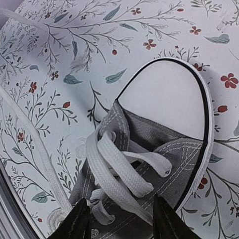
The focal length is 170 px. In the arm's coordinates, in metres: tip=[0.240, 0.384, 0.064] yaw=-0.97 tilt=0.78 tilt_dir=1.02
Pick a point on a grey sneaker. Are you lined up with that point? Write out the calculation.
Grey sneaker: pixel (163, 150)
Going straight down, the gripper lands at: (121, 205)
Offset right in the picture ~ 0.025 m
Offset up in the picture ~ 0.033 m
Picture right, in the arm's axes = (cos(yaw), sin(yaw)) = (cos(-0.97), sin(-0.97)) = (0.565, -0.825)
Picture up, in the arm's axes = (-sin(yaw), cos(yaw)) = (0.825, 0.565)
Move = offset right * picture right + offset up * picture up = 0.025 * (0.565, -0.825) + 0.033 * (0.825, 0.565) = (0.041, -0.002) m
Goal = tip + move = (0.240, 0.384) + (0.041, -0.002) = (0.281, 0.382) m
Length of the move = sqrt(0.041**2 + (-0.002)**2) = 0.041 m
Lined up (within 0.02 m)? 0.041 >= 0.02, so no
